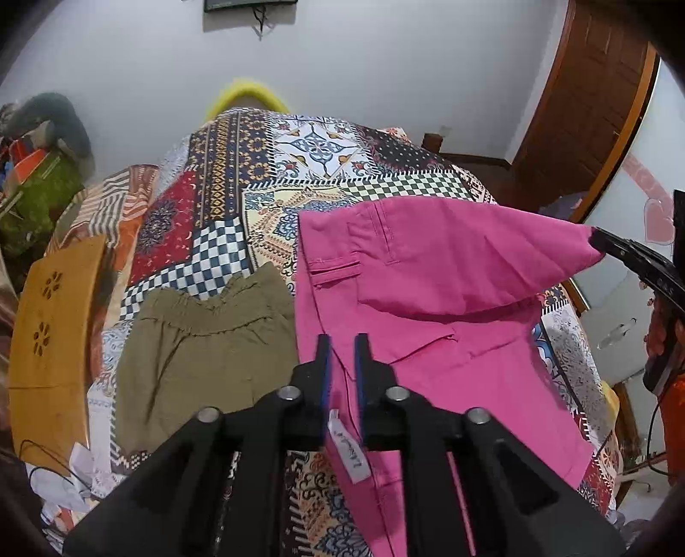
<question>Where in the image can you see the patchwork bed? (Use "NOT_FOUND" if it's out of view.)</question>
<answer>x=326, y=149</answer>
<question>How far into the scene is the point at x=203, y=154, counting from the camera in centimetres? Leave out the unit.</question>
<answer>43.5</answer>
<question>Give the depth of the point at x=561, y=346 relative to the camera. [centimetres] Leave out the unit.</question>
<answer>30.3</answer>
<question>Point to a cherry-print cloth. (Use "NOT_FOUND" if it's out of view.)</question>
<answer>NOT_FOUND</answer>
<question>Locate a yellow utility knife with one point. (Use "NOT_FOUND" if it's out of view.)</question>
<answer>NOT_FOUND</answer>
